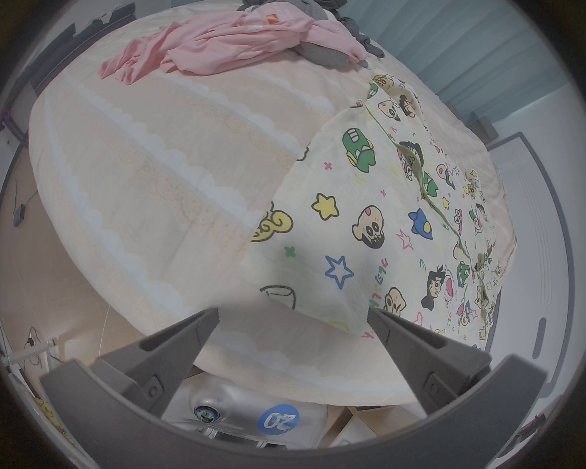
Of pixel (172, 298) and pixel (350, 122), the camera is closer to pixel (172, 298).
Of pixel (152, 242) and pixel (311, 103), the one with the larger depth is pixel (311, 103).
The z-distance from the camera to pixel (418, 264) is 14.2 cm.
